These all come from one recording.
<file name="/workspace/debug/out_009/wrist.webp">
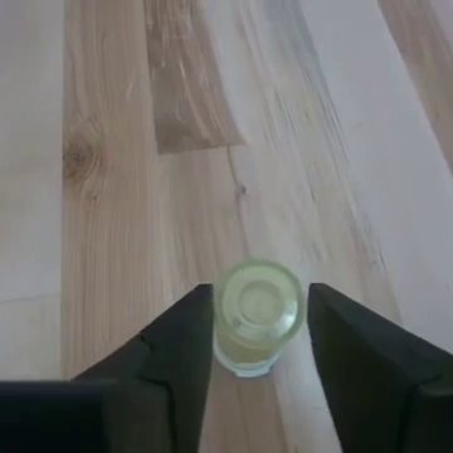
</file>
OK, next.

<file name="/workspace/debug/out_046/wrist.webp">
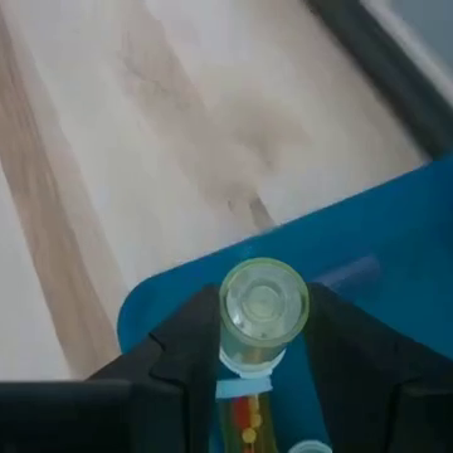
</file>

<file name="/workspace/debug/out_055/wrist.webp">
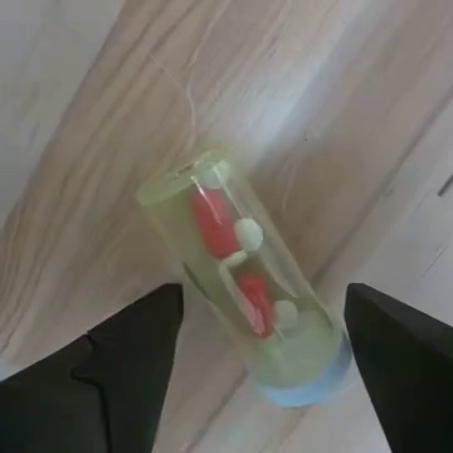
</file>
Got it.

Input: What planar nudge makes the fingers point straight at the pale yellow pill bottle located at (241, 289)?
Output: Left by 0.6 centimetres, up by 0.9 centimetres.
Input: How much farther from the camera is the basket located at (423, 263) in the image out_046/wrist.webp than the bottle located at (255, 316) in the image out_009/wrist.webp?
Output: 10.9 centimetres.
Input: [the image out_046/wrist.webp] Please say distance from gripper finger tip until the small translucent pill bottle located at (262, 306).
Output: 1.3 centimetres.
